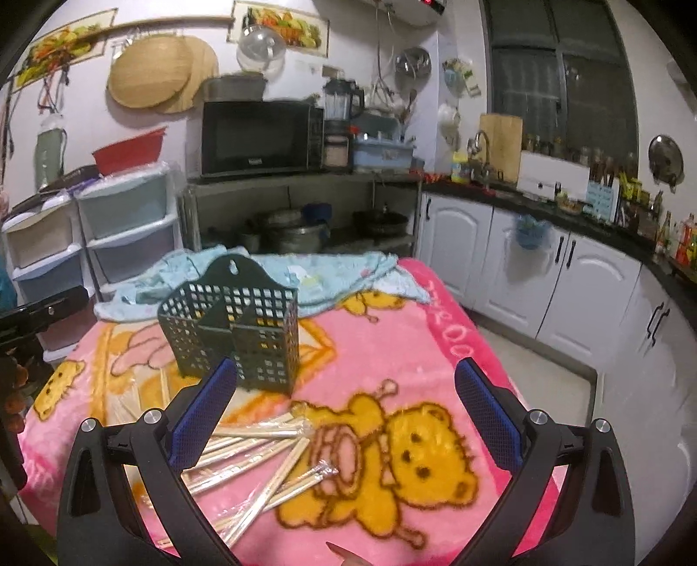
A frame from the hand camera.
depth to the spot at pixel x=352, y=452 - 0.250 meters.
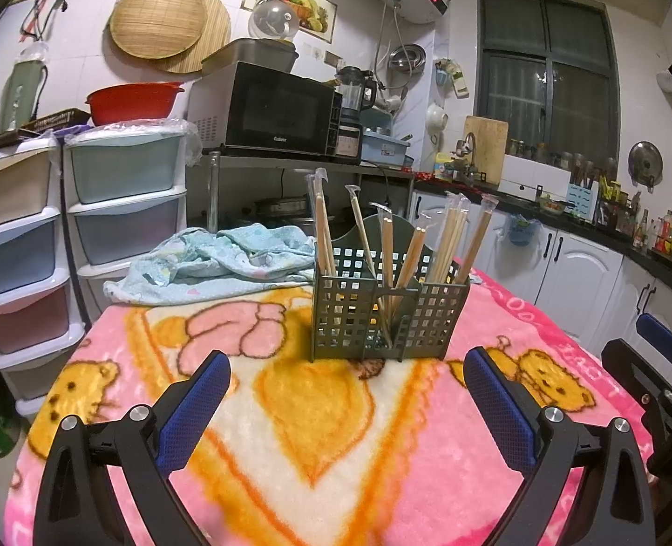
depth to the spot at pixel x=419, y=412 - 0.258 meters.
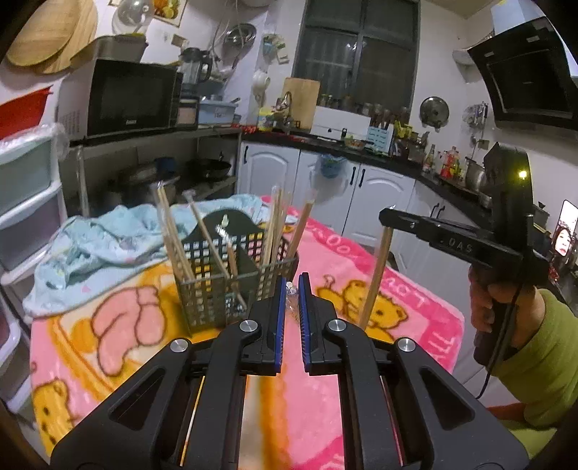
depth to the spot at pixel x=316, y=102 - 1.732 meters.
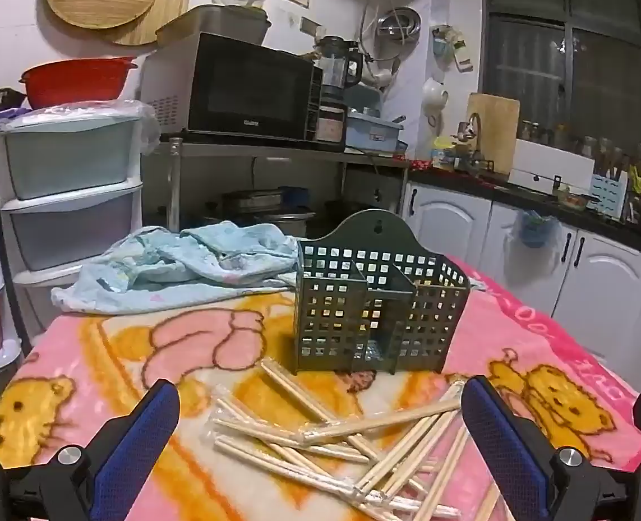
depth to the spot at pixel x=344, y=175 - 1.808 meters.
